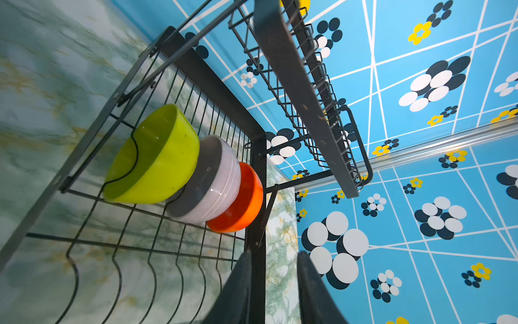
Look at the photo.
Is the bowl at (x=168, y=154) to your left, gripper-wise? yes
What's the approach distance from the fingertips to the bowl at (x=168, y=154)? Approximately 92 millimetres.
